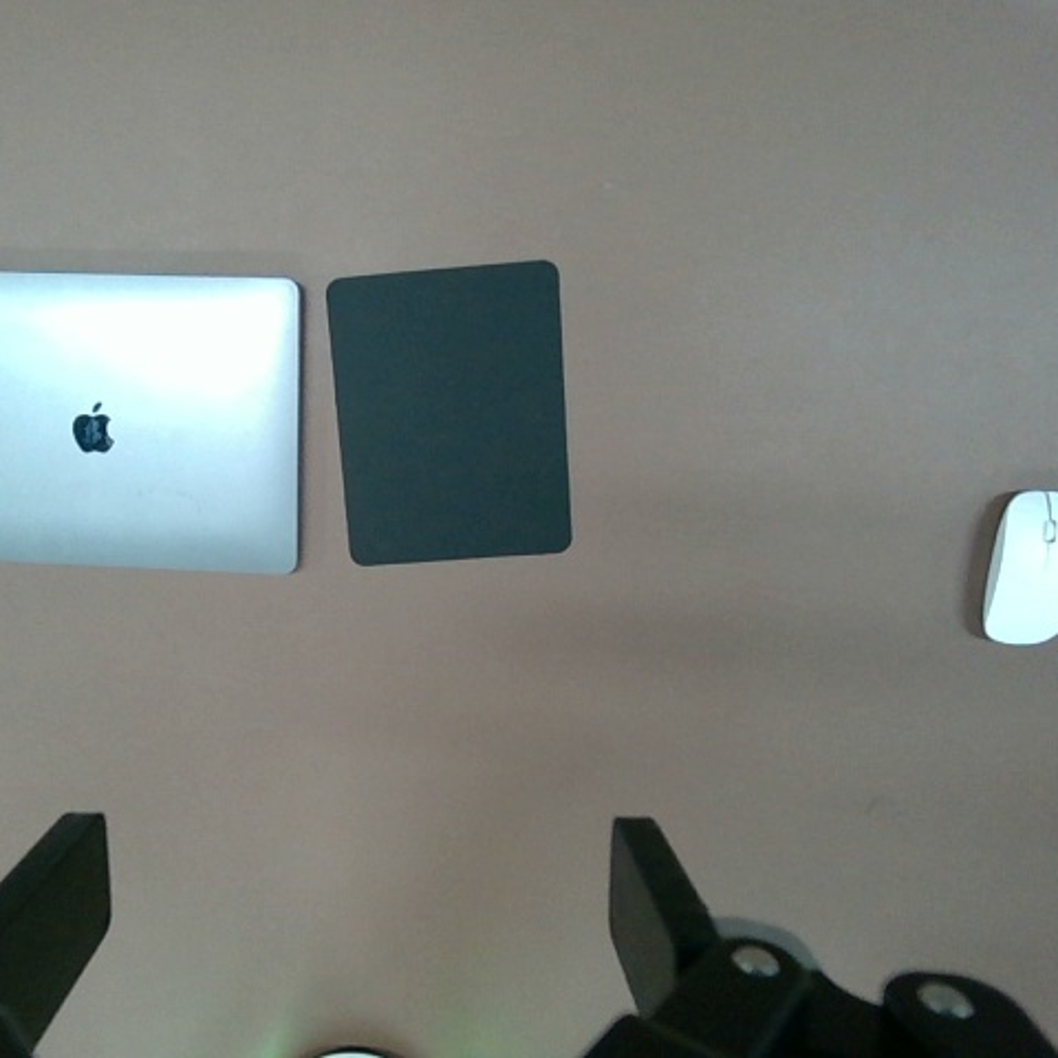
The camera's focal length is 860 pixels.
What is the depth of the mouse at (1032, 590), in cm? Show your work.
Physical span ≈ 11.2 cm
Edge pixels: (1023, 645), (1049, 492)
Span in pixels = √((1049 − 1023)² + (645 − 492)²) = 155 px
Distance = focal length × physical span / span in pixels = 860 × 11.2 / 155 = 62.1 cm
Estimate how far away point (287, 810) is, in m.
0.68
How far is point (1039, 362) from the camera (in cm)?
59.4
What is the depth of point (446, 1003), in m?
0.70
